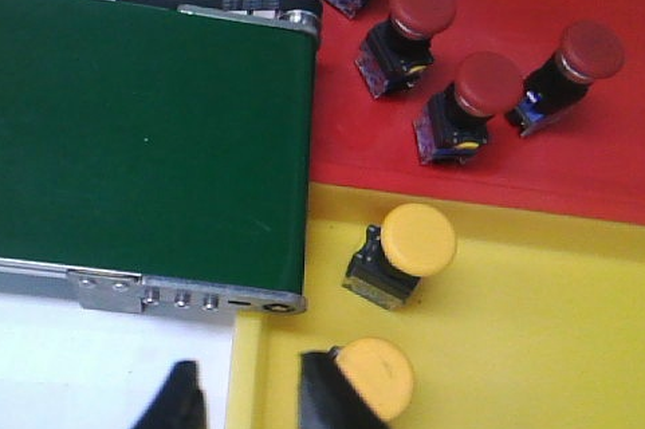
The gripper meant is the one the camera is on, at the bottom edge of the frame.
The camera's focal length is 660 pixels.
In which direction and by how much should the end effector translate sideways to align with the yellow button at x=419, y=236? Roughly is fine. 8 cm to the right.
Is the yellow tray at x=541, y=343 leftward or rightward of the gripper? Right.
How far left or right of the fingertips is the red tray at x=606, y=162? Roughly is fine. 23 cm to the right.
